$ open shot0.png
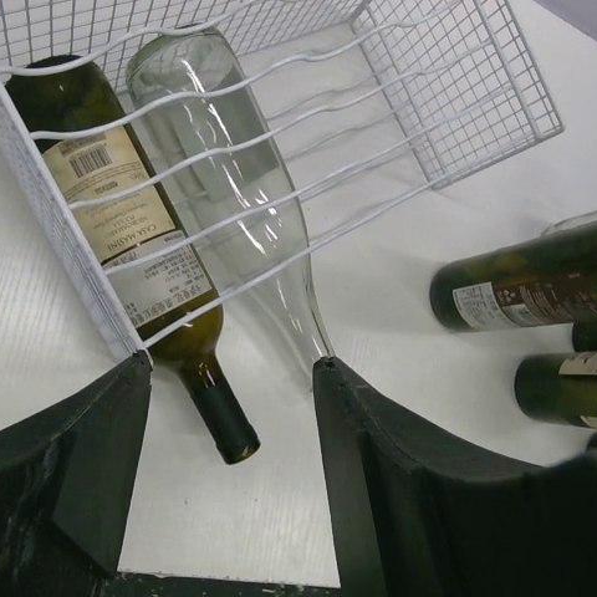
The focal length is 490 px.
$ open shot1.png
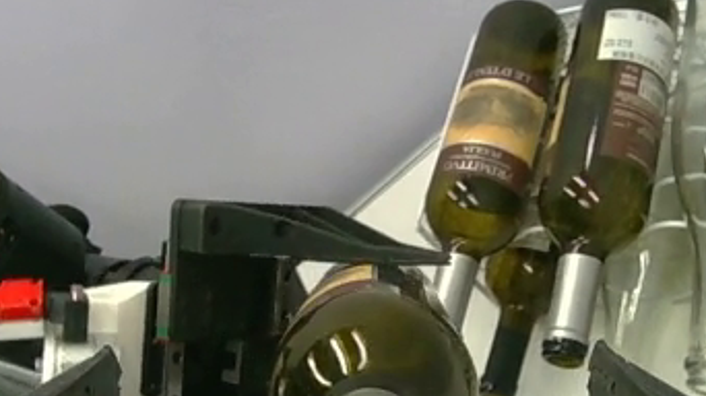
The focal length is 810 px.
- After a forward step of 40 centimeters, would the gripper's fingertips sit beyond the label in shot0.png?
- Yes
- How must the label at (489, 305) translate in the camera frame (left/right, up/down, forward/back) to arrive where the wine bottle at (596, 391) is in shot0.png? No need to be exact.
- Right 11 centimeters, down 8 centimeters, forward 2 centimeters
